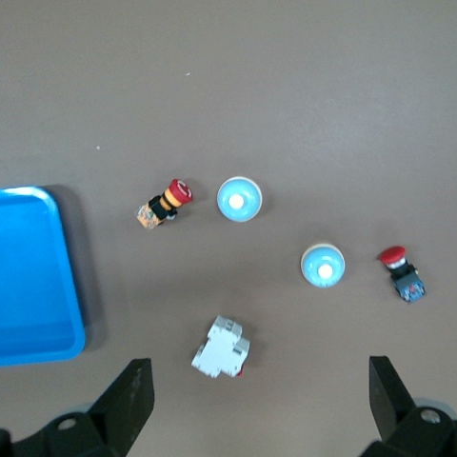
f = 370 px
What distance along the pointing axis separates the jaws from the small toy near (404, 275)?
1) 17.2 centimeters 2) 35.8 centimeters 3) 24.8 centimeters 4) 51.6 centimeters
2
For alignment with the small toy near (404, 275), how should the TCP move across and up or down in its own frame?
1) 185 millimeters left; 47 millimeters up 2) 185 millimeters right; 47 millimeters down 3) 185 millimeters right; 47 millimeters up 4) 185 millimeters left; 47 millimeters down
2
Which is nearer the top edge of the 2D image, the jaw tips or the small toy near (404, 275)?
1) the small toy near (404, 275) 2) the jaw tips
1
